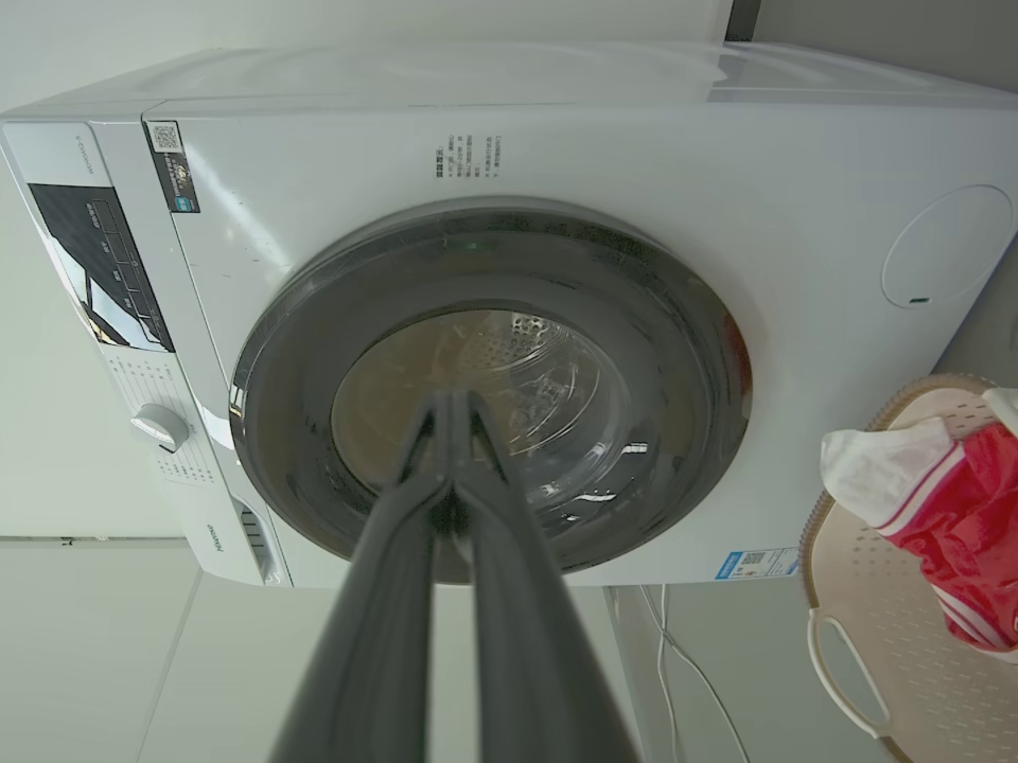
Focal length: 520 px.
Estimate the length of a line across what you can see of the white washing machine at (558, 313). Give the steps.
Actual size: about 81.7 cm
Edges: (80, 315), (966, 312)
Apparent size = sqrt((966 - 80)^2 + (315 - 312)^2) = 886 px
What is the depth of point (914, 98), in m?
0.371
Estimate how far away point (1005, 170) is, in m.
0.386
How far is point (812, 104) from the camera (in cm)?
36.0
